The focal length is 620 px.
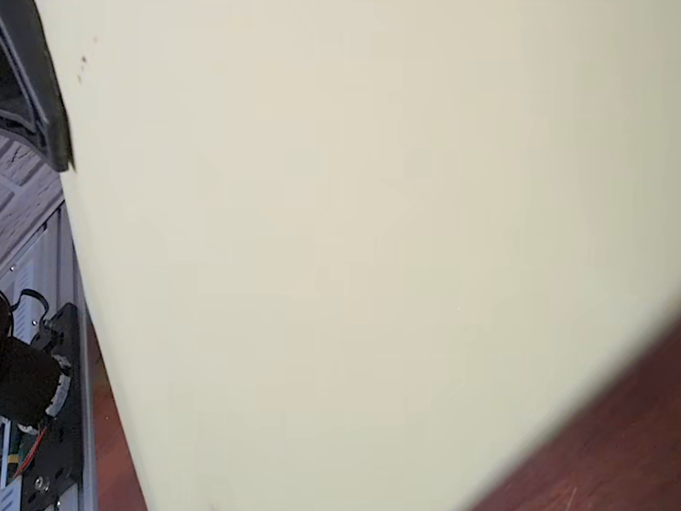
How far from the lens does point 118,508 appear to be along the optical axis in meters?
0.427

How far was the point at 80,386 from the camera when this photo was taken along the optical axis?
1.708 ft

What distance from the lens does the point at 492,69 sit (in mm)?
40

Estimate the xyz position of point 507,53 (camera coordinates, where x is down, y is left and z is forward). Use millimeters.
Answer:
(-12, -10, 40)

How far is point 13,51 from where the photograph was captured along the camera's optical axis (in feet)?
0.459

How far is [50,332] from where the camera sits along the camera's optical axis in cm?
58.1

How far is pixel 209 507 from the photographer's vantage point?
0.322 feet

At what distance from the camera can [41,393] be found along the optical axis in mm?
515

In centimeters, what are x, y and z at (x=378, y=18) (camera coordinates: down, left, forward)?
(-1.5, -0.2, 4.3)

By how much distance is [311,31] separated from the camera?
0.155 feet

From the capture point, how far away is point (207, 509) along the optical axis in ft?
0.323

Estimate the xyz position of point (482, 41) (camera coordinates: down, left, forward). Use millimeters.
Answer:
(-13, -8, 40)
